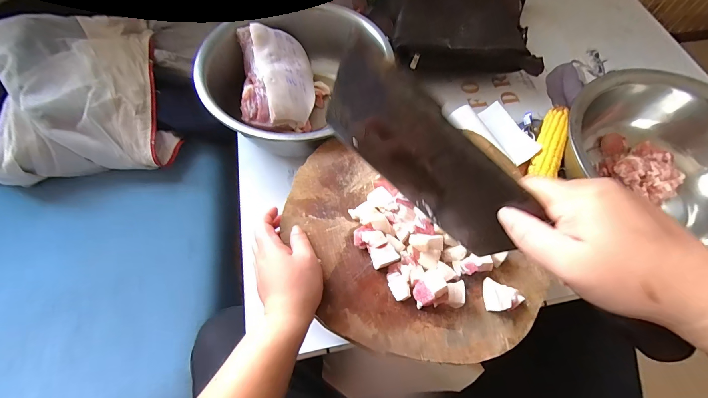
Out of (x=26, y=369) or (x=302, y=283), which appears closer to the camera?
(x=302, y=283)

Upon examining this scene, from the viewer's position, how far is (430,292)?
1.042ft

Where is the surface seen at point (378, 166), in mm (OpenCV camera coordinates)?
(23, -30, 299)

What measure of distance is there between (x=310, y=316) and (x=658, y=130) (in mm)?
617

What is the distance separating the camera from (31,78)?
57.3 cm

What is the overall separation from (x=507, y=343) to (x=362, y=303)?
0.151 metres

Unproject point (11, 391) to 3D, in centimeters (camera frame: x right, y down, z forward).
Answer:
(-53.0, 29.9, 49.5)

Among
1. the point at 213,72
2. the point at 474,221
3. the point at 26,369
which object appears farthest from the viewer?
the point at 26,369

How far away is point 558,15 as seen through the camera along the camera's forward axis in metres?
0.698

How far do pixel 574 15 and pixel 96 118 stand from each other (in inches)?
39.40

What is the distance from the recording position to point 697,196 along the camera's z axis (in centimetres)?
49.5

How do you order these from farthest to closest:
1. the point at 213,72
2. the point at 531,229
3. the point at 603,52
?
1. the point at 603,52
2. the point at 213,72
3. the point at 531,229

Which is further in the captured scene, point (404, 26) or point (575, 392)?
point (404, 26)

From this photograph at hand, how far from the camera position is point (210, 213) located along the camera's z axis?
66.9cm

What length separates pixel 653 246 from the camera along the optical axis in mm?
165

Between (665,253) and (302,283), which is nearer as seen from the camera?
(665,253)

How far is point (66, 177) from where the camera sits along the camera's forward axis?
640mm

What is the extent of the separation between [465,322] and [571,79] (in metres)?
0.558

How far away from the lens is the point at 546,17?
684 millimetres

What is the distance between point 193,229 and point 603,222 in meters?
0.660

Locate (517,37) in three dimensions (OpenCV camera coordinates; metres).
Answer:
(0.281, -0.277, 0.549)

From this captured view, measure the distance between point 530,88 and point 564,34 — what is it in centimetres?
18.9

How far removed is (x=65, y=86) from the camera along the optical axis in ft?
1.928
